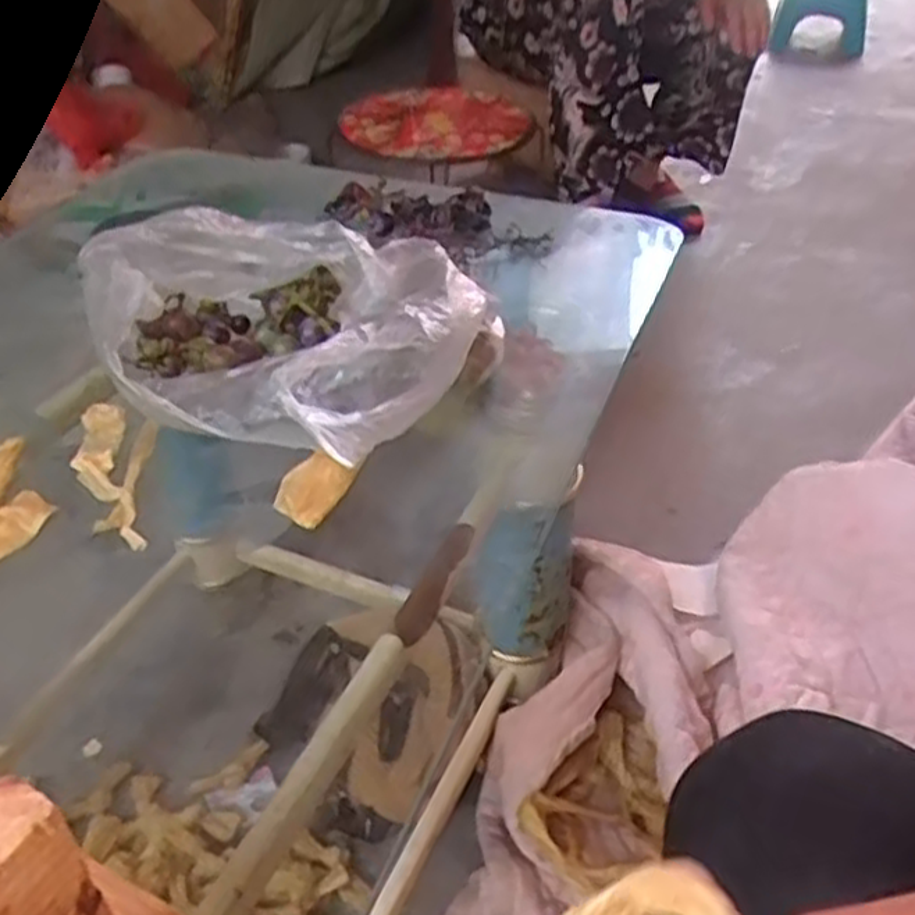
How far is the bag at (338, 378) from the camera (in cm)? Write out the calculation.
Edge pixels: (79, 273), (502, 352)
Real size ≈ 24.2 cm
Apparent size = sqrt((502 - 79)^2 + (352 - 273)^2) = 430 px
Focal length ≈ 960 px
Distance from the camera = focal length * real size / apparent size = 960 * 24.2 / 430 = 54.0 cm
